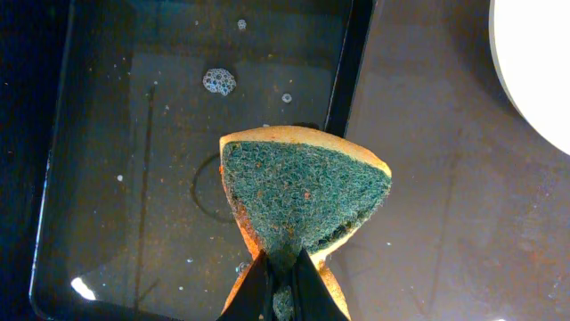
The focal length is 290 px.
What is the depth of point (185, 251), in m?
0.191
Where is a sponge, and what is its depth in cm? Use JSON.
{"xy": [307, 182], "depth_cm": 8.6}
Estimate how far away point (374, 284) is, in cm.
18.7
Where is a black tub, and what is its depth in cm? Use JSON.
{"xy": [141, 252], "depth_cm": 19.3}
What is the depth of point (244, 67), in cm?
18.0
